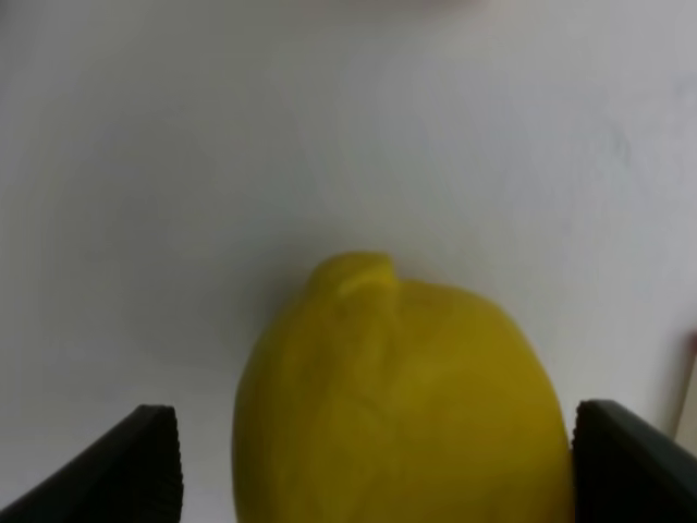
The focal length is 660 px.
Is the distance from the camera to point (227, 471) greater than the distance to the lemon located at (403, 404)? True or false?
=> True
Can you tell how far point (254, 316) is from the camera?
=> ~14.4 centimetres
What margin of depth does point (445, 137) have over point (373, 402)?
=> ~4.7 centimetres
